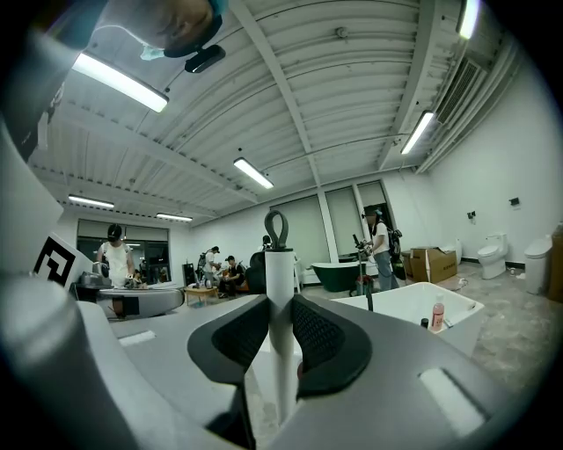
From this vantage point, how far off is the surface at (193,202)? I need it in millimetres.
3535
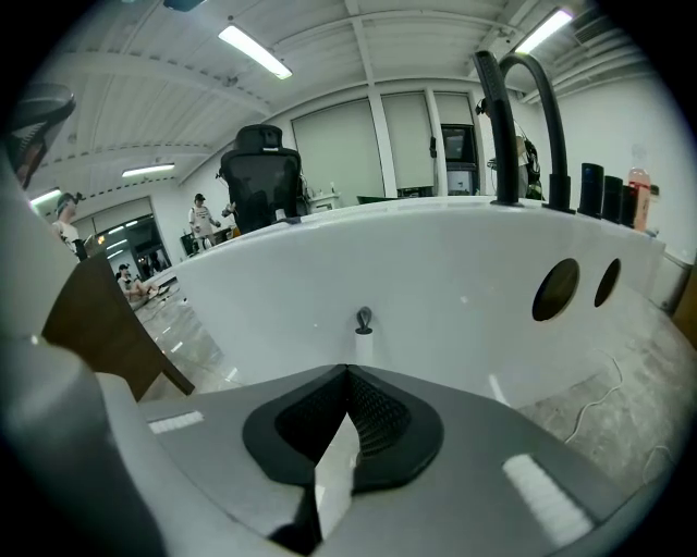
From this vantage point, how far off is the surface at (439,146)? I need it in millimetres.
2140
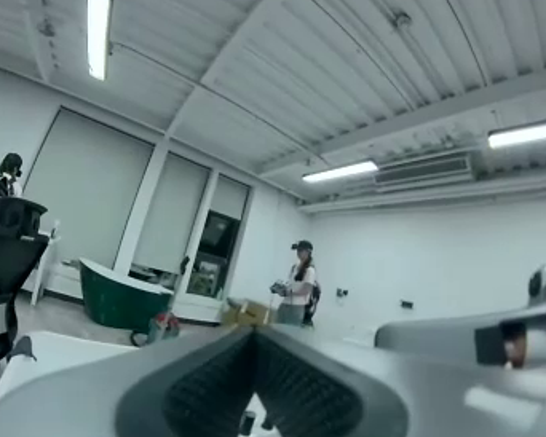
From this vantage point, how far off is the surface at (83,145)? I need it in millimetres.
2715
